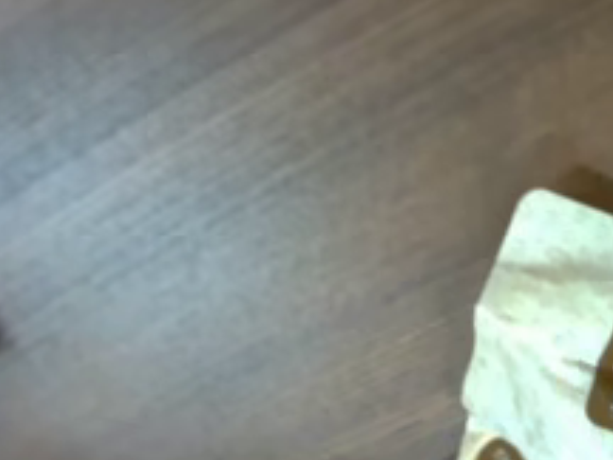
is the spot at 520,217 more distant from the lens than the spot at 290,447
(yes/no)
No

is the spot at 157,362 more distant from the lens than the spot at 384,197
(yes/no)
Yes

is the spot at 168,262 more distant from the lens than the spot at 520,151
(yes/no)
Yes

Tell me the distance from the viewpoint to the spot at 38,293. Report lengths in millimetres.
384

